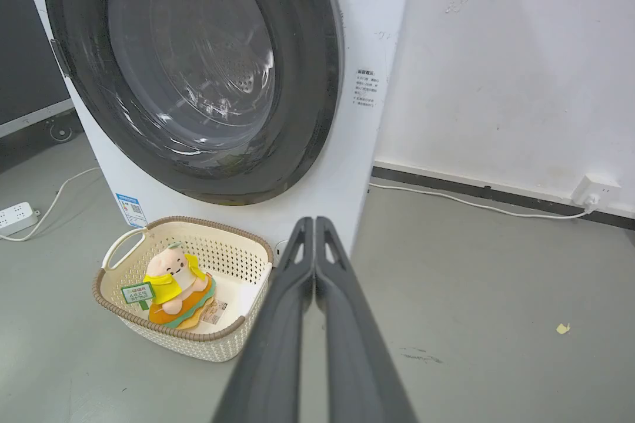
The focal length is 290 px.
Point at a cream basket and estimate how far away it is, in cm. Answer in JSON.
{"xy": [234, 253], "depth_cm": 65.3}
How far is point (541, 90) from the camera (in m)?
0.77
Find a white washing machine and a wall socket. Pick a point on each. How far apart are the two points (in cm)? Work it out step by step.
White washing machine: pixel (229, 90), depth ≈ 50.0 cm
Wall socket: pixel (597, 187), depth ≈ 84.2 cm
Gap in the image plane ≈ 100.6 cm
Depth gap = 84.2 - 50.0 = 34.2 cm
Distance = √(gap in the image plane² + depth gap²) = √(100.6² + 34.2²) = 106.3 cm
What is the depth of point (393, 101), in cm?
89.1
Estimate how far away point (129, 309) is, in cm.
55.1
